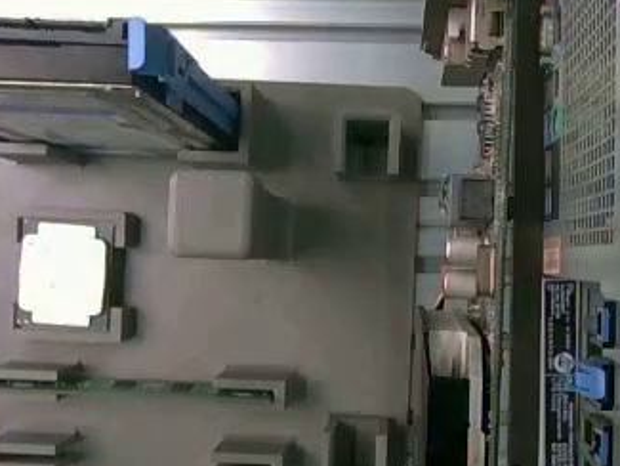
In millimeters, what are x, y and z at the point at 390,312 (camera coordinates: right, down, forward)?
(42, 41, 385)

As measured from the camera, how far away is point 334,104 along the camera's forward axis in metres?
0.39

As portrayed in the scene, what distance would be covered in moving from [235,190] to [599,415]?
14.6 centimetres

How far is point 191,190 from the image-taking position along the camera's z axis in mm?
255

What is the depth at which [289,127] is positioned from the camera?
1.295 feet

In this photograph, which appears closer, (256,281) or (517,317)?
(517,317)

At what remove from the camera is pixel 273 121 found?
0.40m

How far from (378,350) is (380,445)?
5.6cm

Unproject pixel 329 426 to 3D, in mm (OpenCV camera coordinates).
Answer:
(10, 94, 364)

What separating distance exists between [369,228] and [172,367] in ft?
0.41

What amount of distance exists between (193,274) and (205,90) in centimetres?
12.1

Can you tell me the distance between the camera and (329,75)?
15.68 inches

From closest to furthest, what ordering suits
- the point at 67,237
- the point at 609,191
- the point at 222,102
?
1. the point at 609,191
2. the point at 222,102
3. the point at 67,237

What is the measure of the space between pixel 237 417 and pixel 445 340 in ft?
0.88

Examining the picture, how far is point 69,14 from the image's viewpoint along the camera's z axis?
0.42 meters

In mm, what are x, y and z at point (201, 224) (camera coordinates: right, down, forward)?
(-35, -3, 254)

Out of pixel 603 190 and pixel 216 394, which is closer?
pixel 603 190

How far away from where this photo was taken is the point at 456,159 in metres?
0.39

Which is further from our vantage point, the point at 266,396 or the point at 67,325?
the point at 67,325

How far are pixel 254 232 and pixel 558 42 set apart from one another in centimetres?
17.8

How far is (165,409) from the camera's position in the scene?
0.40 m

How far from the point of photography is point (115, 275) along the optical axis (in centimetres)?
39.5

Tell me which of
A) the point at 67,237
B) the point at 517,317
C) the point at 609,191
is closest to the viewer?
the point at 609,191
